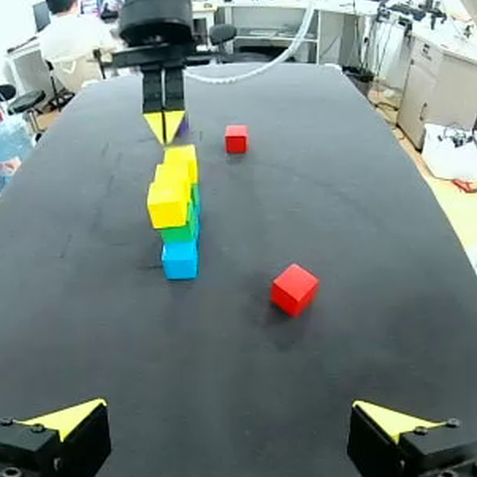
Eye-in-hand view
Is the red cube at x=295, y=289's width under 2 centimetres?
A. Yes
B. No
B
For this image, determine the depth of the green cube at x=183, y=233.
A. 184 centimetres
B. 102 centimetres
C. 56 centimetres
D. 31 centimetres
D
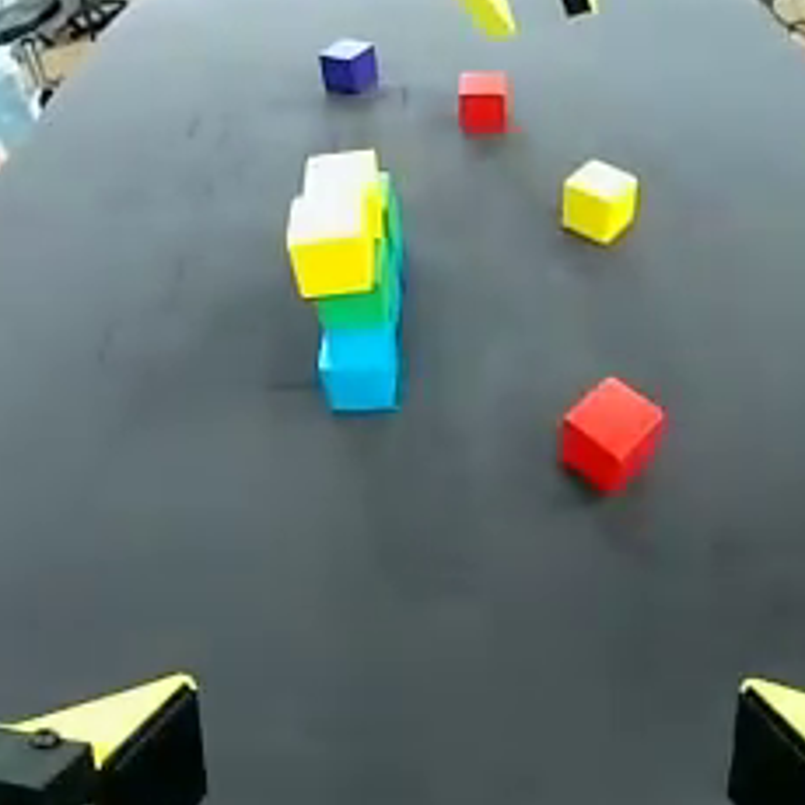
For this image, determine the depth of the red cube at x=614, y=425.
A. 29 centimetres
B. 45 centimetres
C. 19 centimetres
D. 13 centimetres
A
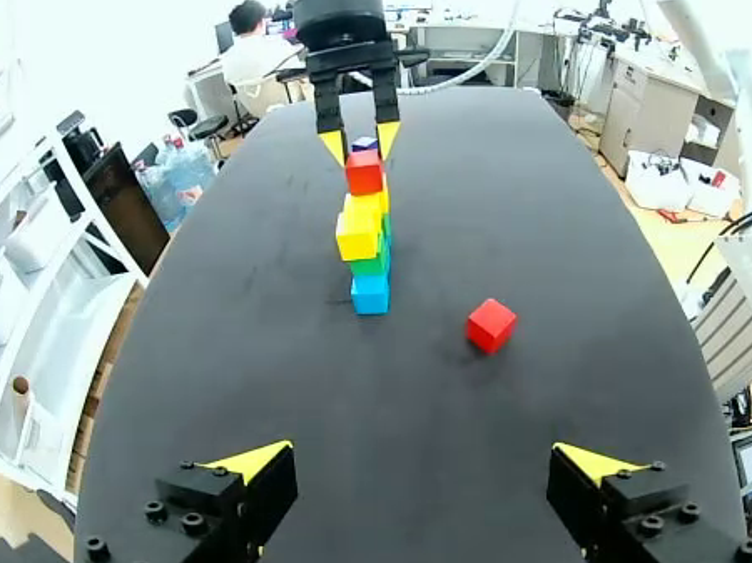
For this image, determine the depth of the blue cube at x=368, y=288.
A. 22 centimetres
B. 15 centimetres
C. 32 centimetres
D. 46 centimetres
C
